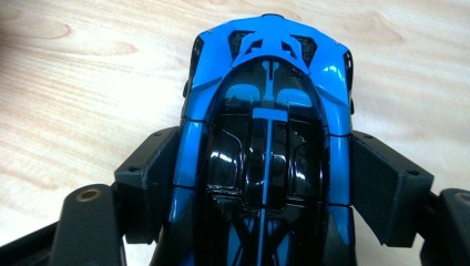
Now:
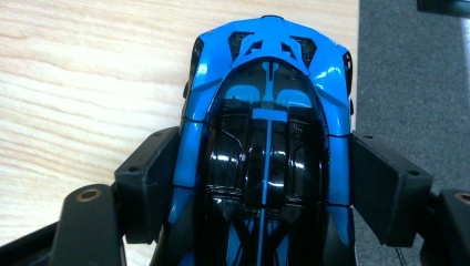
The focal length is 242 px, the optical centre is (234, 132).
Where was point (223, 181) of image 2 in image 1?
moved
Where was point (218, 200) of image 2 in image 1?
moved
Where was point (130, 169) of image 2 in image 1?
on the gripper
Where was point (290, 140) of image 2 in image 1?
moved
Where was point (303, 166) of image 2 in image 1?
moved
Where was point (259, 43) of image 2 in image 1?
moved
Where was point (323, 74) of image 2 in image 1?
moved
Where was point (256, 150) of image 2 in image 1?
moved
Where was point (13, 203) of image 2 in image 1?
out of view
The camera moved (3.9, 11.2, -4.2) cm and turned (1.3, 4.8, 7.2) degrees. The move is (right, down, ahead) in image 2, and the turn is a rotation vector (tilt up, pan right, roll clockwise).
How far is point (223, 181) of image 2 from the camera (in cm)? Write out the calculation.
Match in image 1: it moved, so can't triangulate
Depth: about 8.2 cm
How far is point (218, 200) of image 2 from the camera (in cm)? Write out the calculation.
Match in image 1: it moved, so can't triangulate
Depth: about 8.1 cm
